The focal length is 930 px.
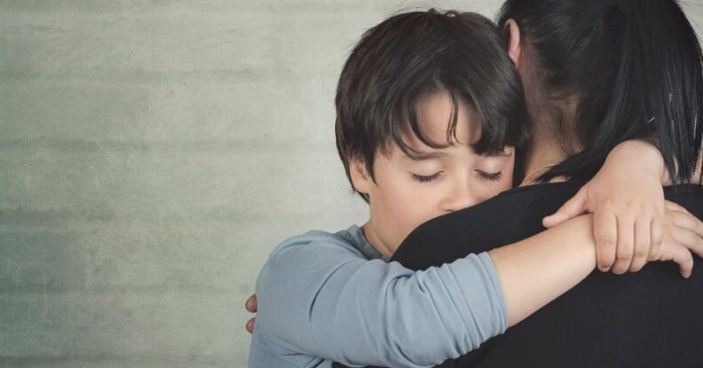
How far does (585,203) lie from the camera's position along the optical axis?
1.09 m

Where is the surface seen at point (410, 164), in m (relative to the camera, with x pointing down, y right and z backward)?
(-0.03, 0.09, -1.41)

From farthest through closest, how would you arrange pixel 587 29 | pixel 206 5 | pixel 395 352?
1. pixel 206 5
2. pixel 587 29
3. pixel 395 352

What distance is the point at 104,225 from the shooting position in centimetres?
358

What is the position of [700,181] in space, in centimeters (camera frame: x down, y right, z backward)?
(0, 49, -130)

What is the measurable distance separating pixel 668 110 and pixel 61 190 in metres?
2.86

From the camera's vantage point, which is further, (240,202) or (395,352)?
(240,202)

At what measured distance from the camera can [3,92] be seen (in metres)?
3.56

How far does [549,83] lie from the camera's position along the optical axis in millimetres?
1309

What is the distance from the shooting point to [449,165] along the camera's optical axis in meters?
1.40

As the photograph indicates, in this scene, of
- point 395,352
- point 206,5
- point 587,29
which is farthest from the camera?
point 206,5

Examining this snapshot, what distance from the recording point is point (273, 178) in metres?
3.57

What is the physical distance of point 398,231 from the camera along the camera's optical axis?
4.69 ft

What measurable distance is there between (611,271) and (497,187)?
401 millimetres

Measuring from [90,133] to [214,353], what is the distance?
0.97m

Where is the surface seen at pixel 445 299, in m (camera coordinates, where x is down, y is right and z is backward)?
(0.13, 0.10, -1.01)

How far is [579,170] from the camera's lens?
120cm

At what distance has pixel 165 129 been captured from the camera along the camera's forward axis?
354cm

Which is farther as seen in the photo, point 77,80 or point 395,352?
point 77,80

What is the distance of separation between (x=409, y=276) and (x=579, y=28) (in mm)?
447

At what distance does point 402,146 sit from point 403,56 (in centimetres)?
14

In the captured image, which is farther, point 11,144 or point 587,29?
point 11,144

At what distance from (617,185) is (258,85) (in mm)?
2555
